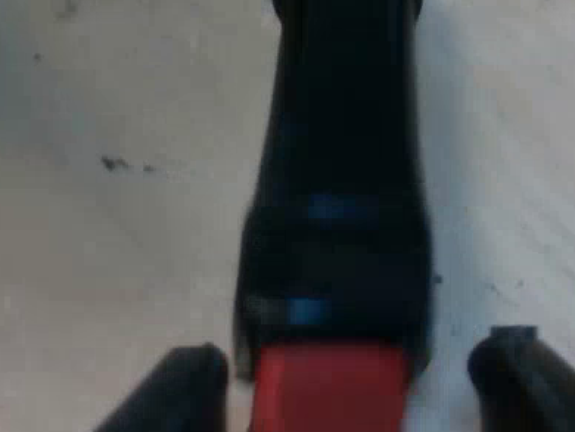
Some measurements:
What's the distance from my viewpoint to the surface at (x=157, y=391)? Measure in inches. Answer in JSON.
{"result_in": 4.2}
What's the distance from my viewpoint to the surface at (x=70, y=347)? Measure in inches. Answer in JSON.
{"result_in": 5.9}
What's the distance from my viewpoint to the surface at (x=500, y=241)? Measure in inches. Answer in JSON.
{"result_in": 6.2}
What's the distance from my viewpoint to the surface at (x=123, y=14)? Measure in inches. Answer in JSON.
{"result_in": 7.2}
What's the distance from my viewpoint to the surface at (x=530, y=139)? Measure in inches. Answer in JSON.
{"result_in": 6.6}
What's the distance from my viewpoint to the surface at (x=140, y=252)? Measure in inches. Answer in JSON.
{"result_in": 6.2}
